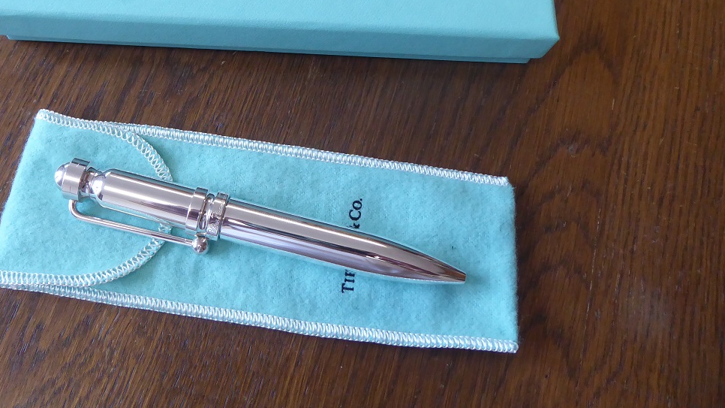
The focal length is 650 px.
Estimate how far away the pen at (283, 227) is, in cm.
19.3
